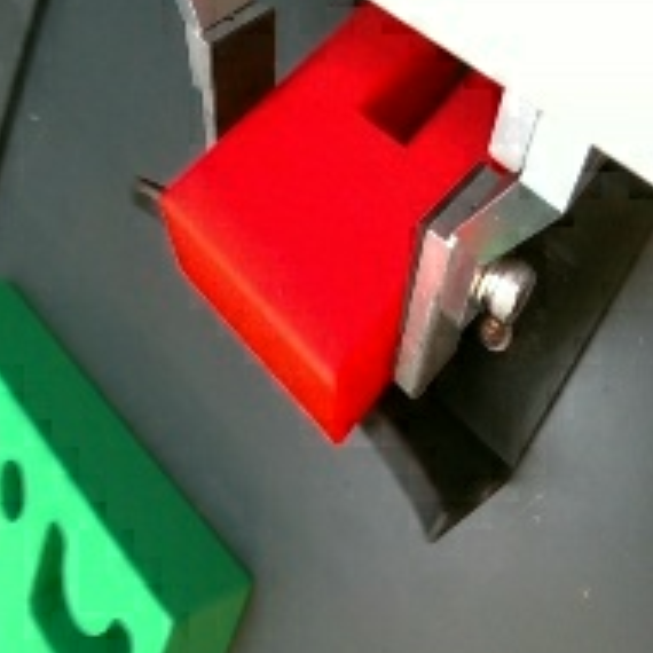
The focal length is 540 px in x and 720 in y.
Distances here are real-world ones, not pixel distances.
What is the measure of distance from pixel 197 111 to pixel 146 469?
0.430 feet

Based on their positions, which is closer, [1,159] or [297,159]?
[297,159]

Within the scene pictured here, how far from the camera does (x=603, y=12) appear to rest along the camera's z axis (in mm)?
64

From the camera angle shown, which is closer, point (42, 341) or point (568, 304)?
point (568, 304)

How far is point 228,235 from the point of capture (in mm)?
138

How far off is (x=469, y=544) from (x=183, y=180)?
0.130 m

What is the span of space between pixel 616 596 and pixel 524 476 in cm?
3.6

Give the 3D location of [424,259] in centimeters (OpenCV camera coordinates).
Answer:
(2.0, -1.0, 11.5)

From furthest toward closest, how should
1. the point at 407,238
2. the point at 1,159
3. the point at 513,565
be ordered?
the point at 1,159 → the point at 513,565 → the point at 407,238

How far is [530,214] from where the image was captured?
0.351 feet

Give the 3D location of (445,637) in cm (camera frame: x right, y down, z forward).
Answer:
(4.2, 8.2, 18.8)

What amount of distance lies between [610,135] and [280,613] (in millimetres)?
195

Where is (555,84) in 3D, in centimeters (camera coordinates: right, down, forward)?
(2.9, -2.3, 7.1)

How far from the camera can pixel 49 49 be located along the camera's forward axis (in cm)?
31.9

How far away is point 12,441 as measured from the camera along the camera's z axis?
239 mm

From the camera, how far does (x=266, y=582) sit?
0.226 metres

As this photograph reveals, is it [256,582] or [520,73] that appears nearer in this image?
[520,73]

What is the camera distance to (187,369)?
25.3 centimetres

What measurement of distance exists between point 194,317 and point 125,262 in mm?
54

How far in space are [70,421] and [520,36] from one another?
23.9 cm

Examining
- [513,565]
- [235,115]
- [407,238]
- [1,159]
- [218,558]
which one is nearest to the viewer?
[407,238]

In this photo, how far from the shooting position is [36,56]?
32.6 centimetres

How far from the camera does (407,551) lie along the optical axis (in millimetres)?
197
